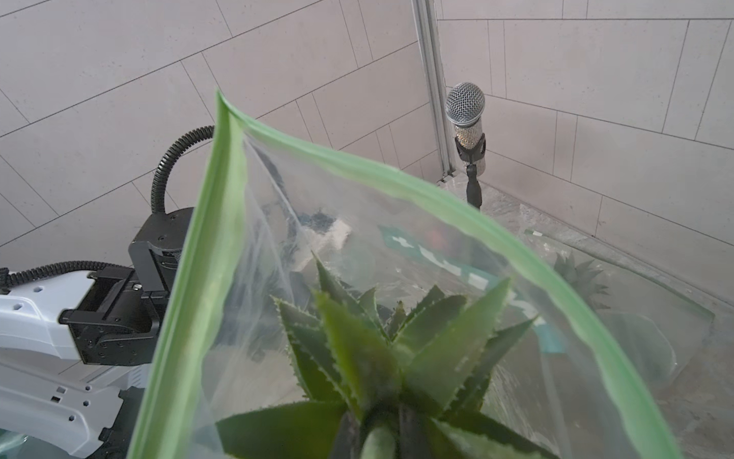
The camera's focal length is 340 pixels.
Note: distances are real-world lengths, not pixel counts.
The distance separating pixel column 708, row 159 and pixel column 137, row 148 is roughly 0.857 m.
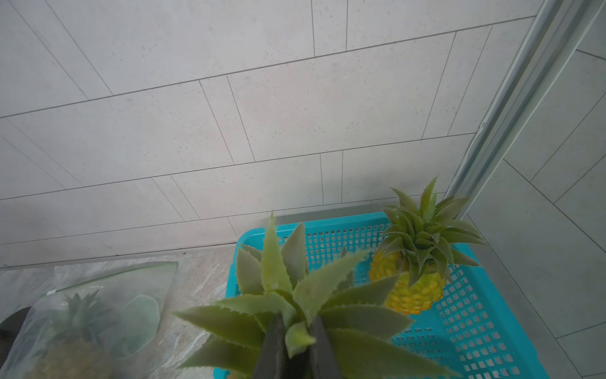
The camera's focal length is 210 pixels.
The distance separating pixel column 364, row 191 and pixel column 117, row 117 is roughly 0.416 m.
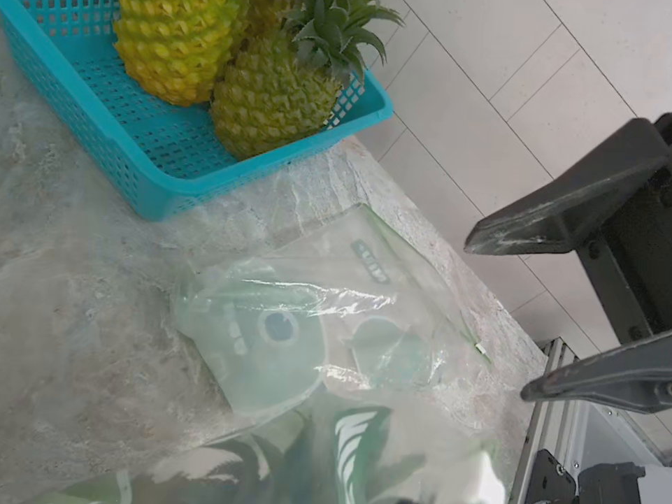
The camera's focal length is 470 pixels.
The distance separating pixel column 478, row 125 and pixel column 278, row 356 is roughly 0.409 m.
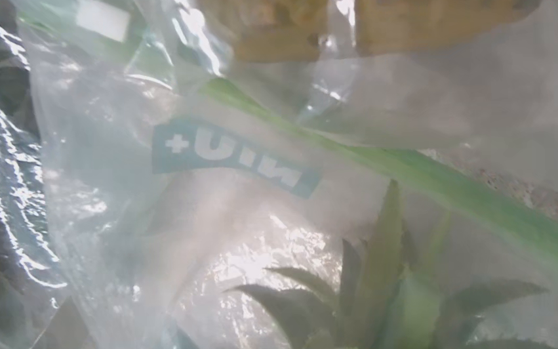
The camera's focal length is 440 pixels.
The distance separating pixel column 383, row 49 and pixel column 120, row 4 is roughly 0.064 m.
